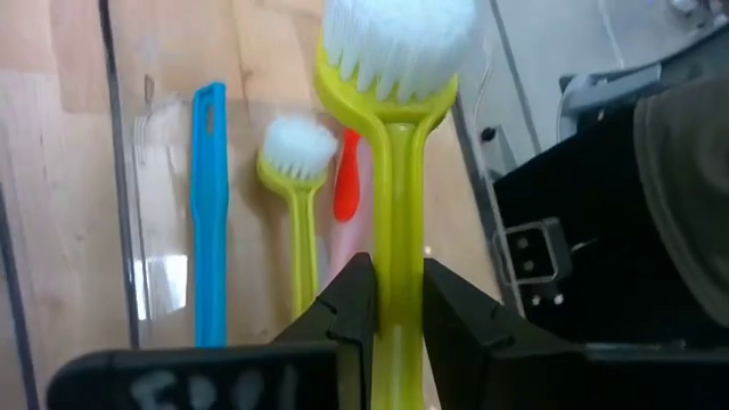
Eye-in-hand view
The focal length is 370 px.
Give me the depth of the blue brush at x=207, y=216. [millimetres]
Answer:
180 millimetres
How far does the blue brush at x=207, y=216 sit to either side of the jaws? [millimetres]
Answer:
Left: 88 millimetres
